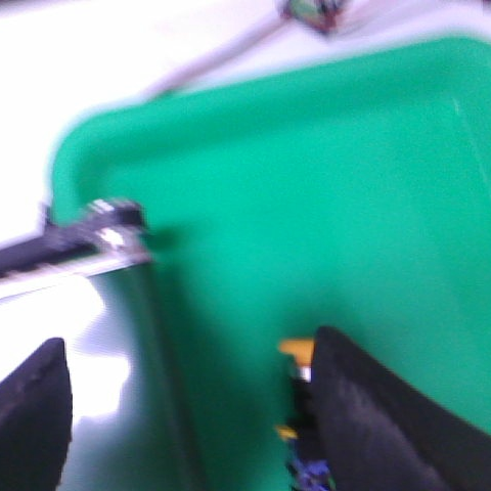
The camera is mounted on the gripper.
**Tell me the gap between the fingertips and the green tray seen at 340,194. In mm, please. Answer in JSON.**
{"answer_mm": 195}

